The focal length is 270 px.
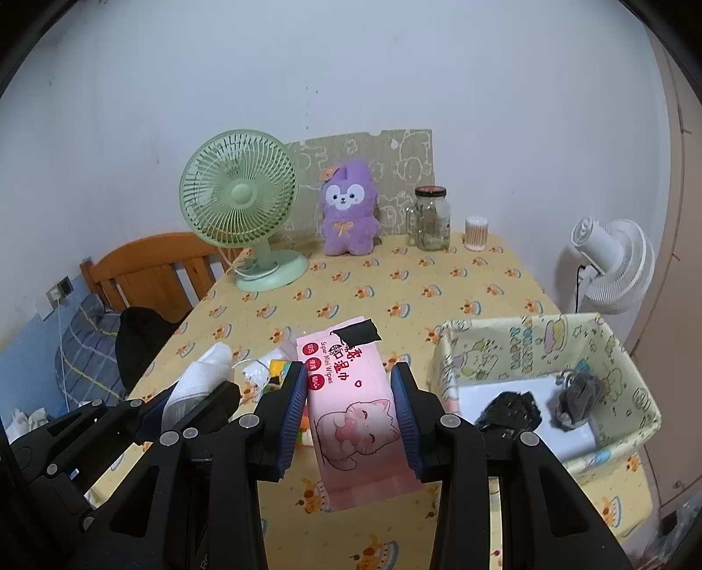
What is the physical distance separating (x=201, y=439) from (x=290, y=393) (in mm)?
38

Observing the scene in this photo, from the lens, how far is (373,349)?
0.424ft

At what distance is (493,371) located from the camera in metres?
0.252

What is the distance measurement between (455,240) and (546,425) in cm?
52.5

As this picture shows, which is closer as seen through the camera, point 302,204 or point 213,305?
point 213,305

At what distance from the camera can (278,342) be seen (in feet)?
1.322

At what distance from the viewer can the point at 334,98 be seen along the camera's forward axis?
52.0cm

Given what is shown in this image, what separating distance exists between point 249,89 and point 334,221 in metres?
0.441

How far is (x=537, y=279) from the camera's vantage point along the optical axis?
0.729 metres

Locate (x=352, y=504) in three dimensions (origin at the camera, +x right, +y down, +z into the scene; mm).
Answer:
(2, 85, 90)

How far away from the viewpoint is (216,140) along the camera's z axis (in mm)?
347

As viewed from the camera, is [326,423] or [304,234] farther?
[304,234]

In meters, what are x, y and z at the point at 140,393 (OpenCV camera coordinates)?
(-0.340, 0.150, 0.325)

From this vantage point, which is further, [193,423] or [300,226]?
[300,226]

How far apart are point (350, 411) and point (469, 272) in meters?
0.466

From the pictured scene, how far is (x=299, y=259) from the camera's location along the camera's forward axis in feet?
1.998

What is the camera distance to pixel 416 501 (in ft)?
0.617
